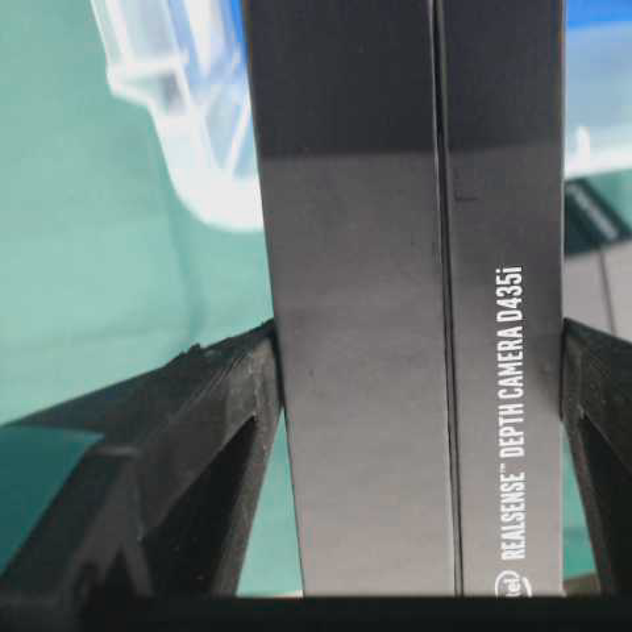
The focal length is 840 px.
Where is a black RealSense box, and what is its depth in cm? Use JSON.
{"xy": [408, 115], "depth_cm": 14.1}
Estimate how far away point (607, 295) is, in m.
0.413
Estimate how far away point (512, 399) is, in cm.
15.8
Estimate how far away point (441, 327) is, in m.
0.153
